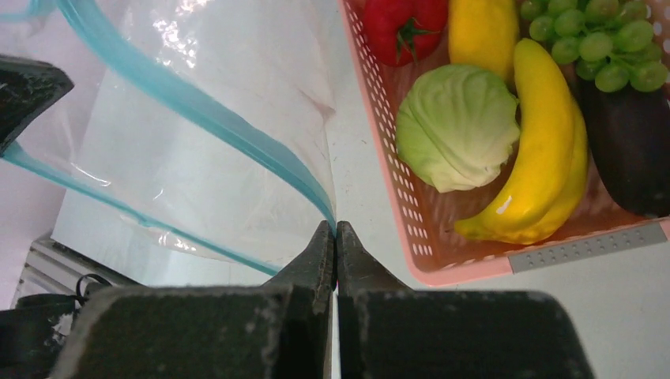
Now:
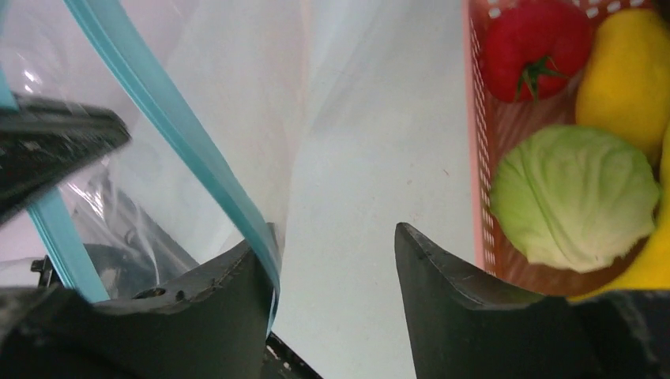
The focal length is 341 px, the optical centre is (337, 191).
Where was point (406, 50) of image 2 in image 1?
[308, 46]
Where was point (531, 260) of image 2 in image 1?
[439, 189]
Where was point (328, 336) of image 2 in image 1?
hidden
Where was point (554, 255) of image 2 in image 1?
[452, 175]
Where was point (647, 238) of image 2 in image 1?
[518, 141]
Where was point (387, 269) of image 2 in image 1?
hidden
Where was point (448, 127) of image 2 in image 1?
[357, 102]
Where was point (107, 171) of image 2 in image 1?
[49, 231]
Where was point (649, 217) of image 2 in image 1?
[511, 122]
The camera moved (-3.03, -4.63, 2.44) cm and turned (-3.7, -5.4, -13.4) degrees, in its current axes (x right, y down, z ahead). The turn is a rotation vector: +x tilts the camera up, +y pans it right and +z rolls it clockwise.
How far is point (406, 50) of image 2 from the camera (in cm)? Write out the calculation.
In image 1: (308, 46)
Lens distortion: small
Corrected for the turn = (308, 46) rotated by (3.7, 5.4, 13.4) degrees = (378, 20)
Parallax in y = 20 - 50 = -30 px
Pixels from centre = 20 - 191 = -171 px
Depth = (focal length * move down - pixels from centre * move ahead) / parallax = (341 * (-4.63) - (-171) * 2.44) / (-30) = (-1578.83 - (-417.24)) / (-30) = -1161.59 / (-30) = 38.7 cm
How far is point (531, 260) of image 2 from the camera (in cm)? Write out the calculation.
In image 1: (439, 189)
Lens distortion: small
Corrected for the turn = (439, 189) rotated by (3.7, 5.4, 13.4) degrees = (475, 195)
Parallax in y = 195 - 260 = -65 px
Pixels from centre = 195 - 191 = 4 px
Depth = (focal length * move down - pixels from centre * move ahead) / parallax = (341 * (-4.63) - 4 * 2.44) / (-65) = (-1578.83 - 9.76) / (-65) = -1588.59 / (-65) = 24.4 cm
